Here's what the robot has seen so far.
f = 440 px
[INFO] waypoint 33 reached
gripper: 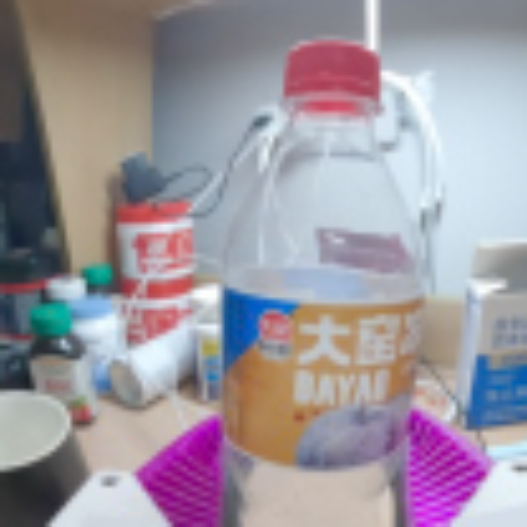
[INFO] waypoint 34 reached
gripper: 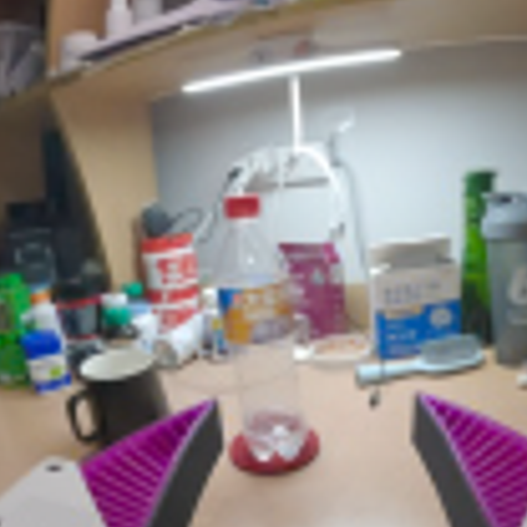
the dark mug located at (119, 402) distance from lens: 17 inches
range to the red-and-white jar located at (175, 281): 31 inches
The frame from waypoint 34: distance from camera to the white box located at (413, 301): 23 inches
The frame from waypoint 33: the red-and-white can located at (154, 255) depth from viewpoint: 21 inches
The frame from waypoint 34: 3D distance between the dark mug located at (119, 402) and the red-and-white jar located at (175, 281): 15 inches
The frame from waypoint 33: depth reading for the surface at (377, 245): 4 inches
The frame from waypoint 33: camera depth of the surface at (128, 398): 17 inches
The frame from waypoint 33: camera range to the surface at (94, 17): 19 inches
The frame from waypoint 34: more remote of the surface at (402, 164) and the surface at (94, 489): The surface at (402, 164)
